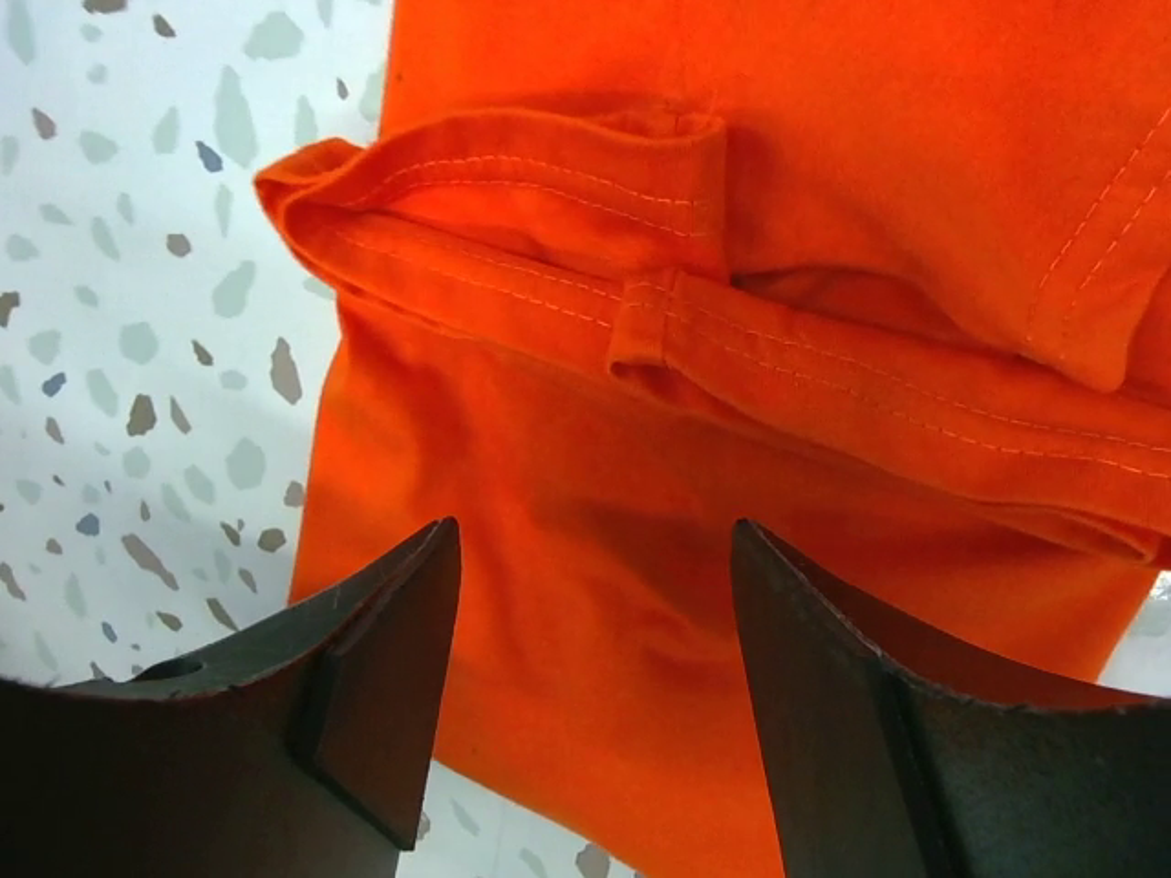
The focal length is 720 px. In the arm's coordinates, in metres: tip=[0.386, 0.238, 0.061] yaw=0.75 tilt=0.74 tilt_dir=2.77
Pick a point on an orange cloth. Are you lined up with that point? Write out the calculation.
Orange cloth: pixel (681, 266)
Where the gripper would land if it went straight down: (639, 498)
Offset right in the image ≈ 0.015 m
Offset up in the image ≈ 0.054 m
Image right, in the arm's axes = (cos(yaw), sin(yaw)) = (cos(0.75), sin(0.75)) = (0.732, 0.682)
Image up, in the arm's axes = (-sin(yaw), cos(yaw)) = (-0.682, 0.732)
Move = offset right · image right + offset up · image up = 0.015 · (0.732, 0.682) + 0.054 · (-0.682, 0.732) = (-0.026, 0.050) m
Target = tip + move = (0.386, 0.238) + (-0.026, 0.050) = (0.360, 0.288) m
Length of the move = √((-0.026)² + 0.050²) = 0.056 m
Lined up (within 0.02 m)? 0.056 ≥ 0.02, so no
